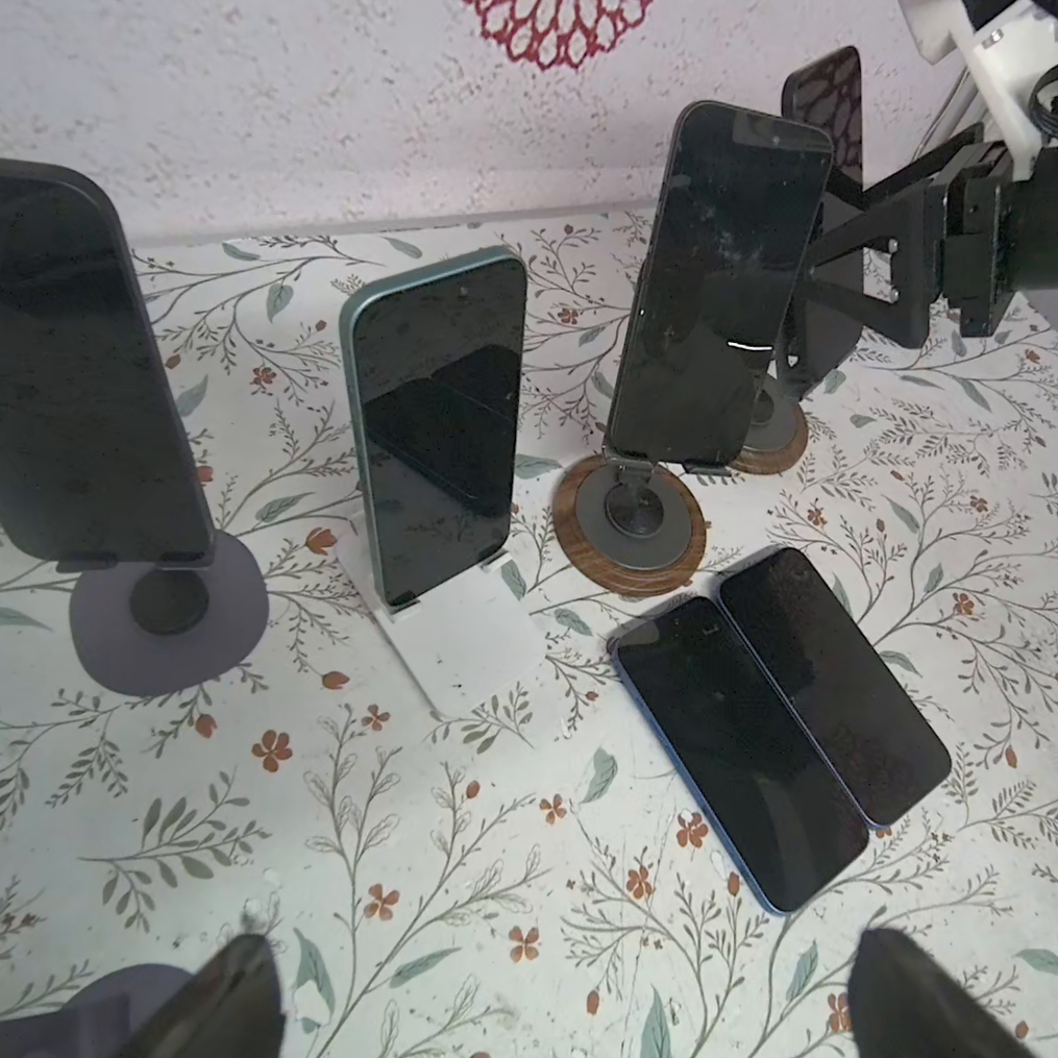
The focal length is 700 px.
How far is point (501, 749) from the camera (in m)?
0.336
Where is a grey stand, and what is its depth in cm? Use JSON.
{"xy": [167, 626], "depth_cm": 32.4}
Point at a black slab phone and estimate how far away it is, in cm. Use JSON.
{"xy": [431, 327], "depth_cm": 23.7}
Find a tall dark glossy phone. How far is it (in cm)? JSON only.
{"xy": [751, 163], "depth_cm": 29.3}
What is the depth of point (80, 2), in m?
0.370
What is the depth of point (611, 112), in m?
0.557
